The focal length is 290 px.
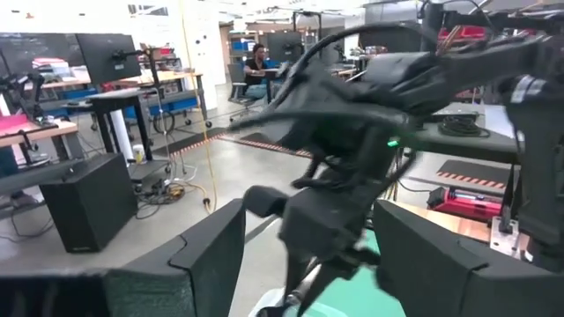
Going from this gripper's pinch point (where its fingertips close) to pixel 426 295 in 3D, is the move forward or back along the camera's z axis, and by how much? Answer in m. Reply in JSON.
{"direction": "back", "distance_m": 0.037}

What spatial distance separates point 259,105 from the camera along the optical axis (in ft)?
16.53

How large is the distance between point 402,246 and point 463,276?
0.078 feet

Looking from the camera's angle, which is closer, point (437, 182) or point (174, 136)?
point (437, 182)

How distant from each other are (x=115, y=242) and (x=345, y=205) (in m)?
2.36

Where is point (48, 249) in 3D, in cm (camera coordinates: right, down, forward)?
(-171.7, 64.6, 205.8)

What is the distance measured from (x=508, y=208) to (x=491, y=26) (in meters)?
0.55

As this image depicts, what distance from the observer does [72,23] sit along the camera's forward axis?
4.49 meters

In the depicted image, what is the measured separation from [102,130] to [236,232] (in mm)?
3170

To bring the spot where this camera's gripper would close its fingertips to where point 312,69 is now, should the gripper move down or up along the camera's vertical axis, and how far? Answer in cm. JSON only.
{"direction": "up", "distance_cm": 9.2}

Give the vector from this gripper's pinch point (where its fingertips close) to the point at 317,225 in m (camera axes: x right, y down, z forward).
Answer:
(0.015, 0.030, 0.105)

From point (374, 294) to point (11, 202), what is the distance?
111.66 inches

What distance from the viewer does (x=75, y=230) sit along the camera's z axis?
1.94 m

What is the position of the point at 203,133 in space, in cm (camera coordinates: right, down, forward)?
(-128.0, -43.6, 449.1)

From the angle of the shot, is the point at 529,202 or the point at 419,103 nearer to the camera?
the point at 419,103

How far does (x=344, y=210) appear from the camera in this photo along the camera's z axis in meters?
0.23

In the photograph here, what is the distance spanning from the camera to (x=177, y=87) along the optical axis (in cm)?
460.2

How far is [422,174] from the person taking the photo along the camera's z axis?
109.68 inches

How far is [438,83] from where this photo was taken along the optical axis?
234 millimetres

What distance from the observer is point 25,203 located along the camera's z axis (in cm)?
220.6

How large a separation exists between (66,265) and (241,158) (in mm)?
2060

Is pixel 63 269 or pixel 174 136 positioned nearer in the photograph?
pixel 63 269

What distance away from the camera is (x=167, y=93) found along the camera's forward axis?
425.7 centimetres

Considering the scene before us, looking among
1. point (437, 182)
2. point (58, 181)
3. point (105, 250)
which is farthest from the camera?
point (437, 182)

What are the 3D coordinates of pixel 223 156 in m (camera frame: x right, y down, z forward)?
(-0.786, -0.062, 3.676)

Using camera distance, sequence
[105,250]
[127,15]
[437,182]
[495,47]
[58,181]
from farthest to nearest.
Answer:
[127,15]
[437,182]
[105,250]
[58,181]
[495,47]

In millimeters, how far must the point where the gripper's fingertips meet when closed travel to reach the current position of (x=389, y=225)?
30
